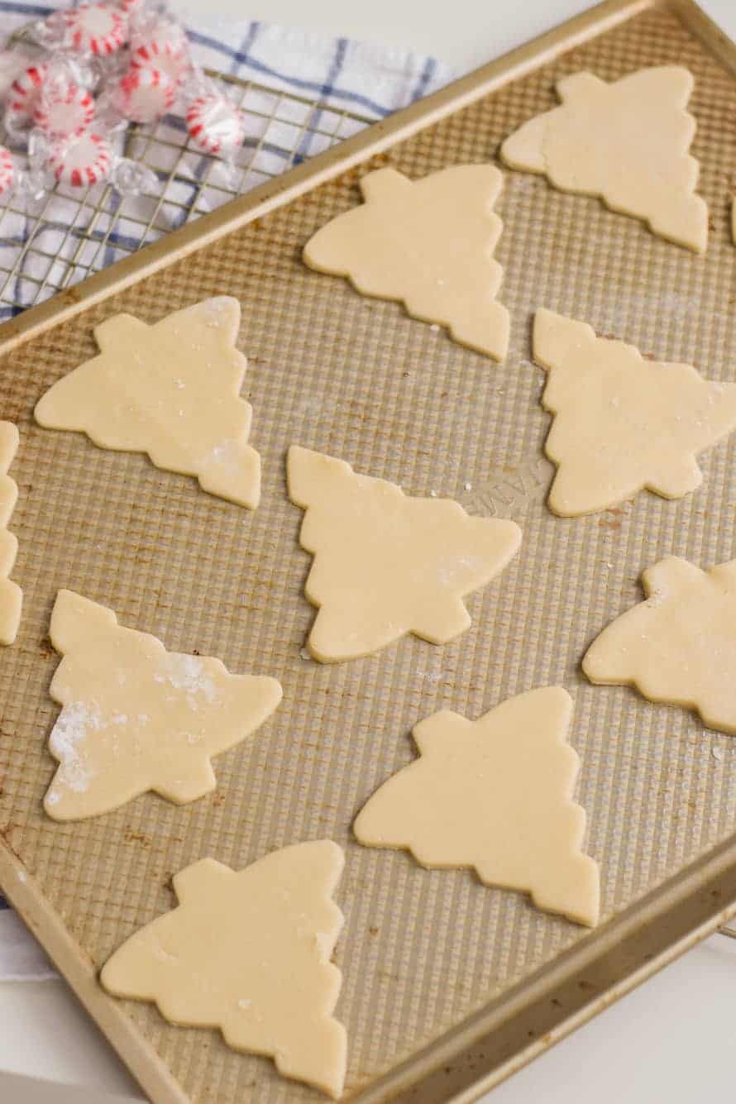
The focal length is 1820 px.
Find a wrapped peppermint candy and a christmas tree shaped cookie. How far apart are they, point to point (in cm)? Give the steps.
Wrapped peppermint candy: at (94, 164), depth ≈ 71.6 cm
Christmas tree shaped cookie: at (250, 959), depth ≈ 60.3 cm
Gap across the image ≈ 29.6 cm
Depth gap = 71.6 − 60.3 = 11.3 cm
Straight-line distance = √(gap across the image² + depth gap²) = √(29.6² + 11.3²) = 31.7 cm
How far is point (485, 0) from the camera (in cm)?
76.9
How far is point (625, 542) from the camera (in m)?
0.663
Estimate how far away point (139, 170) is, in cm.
72.6
